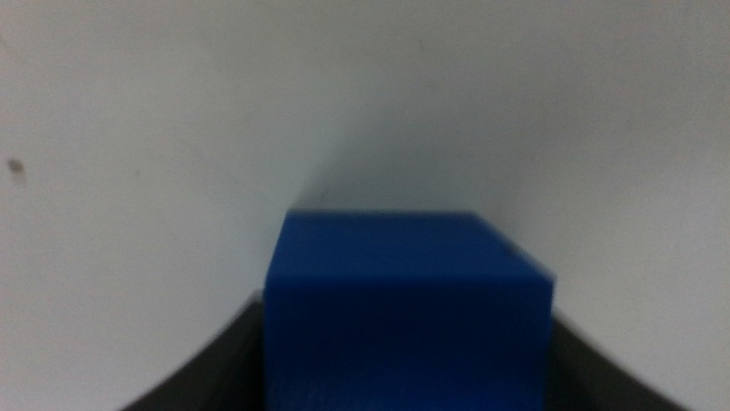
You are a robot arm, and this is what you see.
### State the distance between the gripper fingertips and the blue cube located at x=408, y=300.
Around 0.029 m.

